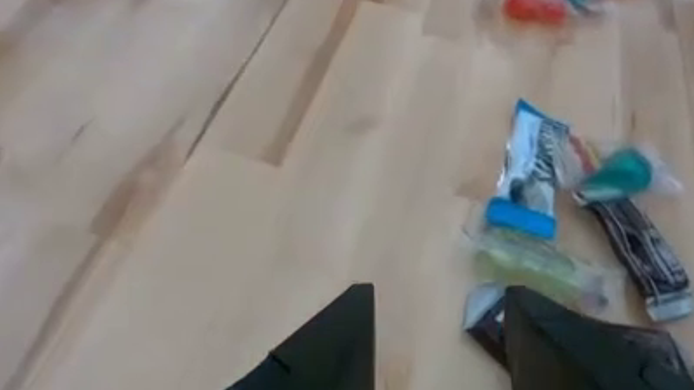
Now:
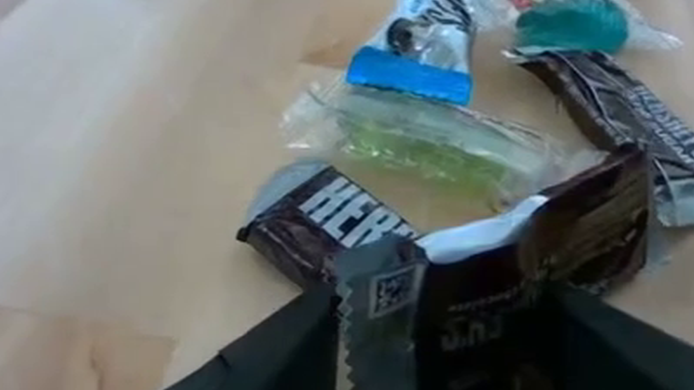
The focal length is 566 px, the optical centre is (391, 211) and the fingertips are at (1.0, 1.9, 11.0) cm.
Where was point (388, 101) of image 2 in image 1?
[510, 239]
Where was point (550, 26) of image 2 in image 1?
[602, 179]
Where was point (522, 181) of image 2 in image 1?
[579, 295]
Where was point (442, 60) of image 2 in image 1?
[540, 206]
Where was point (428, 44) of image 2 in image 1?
[533, 196]
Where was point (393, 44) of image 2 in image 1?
[513, 197]
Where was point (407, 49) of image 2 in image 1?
[521, 199]
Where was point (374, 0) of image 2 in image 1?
[492, 138]
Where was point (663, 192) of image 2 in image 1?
[653, 301]
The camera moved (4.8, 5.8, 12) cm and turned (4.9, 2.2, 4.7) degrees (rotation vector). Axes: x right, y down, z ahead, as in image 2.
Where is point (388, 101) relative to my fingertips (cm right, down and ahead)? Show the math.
In image 1: (510, 239)
Lens distortion: small
Without the rotation = (510, 239) rotated by (-4.9, -2.2, -4.7) degrees = (492, 278)
Disparity in y = 278 - 101 = 177 px
Pixels from centre = 278 - 211 = 67 px
Depth = (focal length * move down - pixels from centre * move ahead) / disparity = (566 * 5.8 - 67 * 12) / 177 = (3282.8 - 804) / 177 = 2478.8 / 177 = 14.0 cm
Right of the camera = (x - centre x) * depth / focal length = (388 - 391) * 14.0 / 566 = -0.1 cm
Down from the camera = (y - centre y) * depth / focal length = (101 - 211) * 14.0 / 566 = -2.7 cm
From the fingertips = (right, down, depth) - fingertips = (-0.1, -2.7, 14.0) - (1.0, 1.9, 11.0) = (-1.1, -4.6, 3.0) cm
Between the fingers? no
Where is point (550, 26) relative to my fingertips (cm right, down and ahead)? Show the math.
In image 1: (602, 179)
Lens distortion: small
Without the rotation = (602, 179) rotated by (-4.9, -2.2, -4.7) degrees = (576, 211)
Disparity in y = 211 - 26 = 185 px
Pixels from centre = 211 - 211 = 0 px
Depth = (focal length * move down - pixels from centre * move ahead) / disparity = (566 * 5.8 - 0 * 12) / 185 = (3282.8 - 0) / 185 = 3282.8 / 185 = 17.7 cm
Right of the camera = (x - centre x) * depth / focal length = (550 - 391) * 17.7 / 566 = 5.0 cm
Down from the camera = (y - centre y) * depth / focal length = (26 - 211) * 17.7 / 566 = -5.8 cm
From the fingertips = (right, down, depth) - fingertips = (5.0, -5.8, 17.7) - (1.0, 1.9, 11.0) = (4.0, -7.7, 6.7) cm
Between the fingers? no
